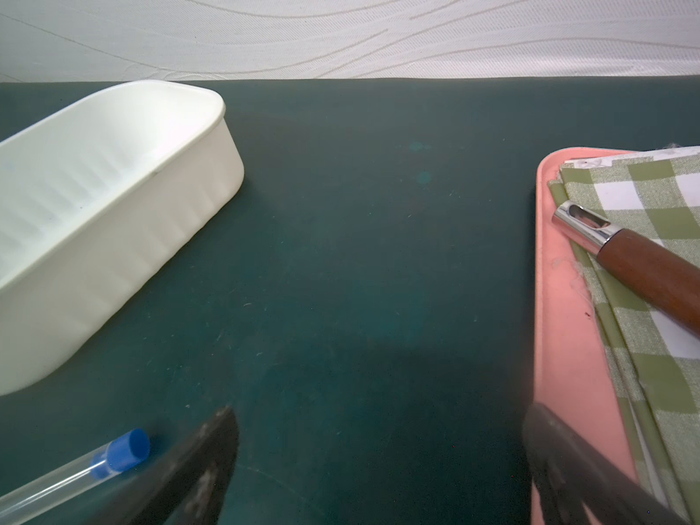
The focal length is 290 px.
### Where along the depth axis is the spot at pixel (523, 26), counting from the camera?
~30.2 centimetres

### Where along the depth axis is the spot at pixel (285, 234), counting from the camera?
~24.5 centimetres

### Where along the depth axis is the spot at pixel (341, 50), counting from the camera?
~38.7 centimetres

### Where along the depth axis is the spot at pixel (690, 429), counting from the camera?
~11.8 centimetres

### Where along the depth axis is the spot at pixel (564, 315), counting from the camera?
~15.7 centimetres

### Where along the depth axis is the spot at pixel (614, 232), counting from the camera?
~15.8 centimetres

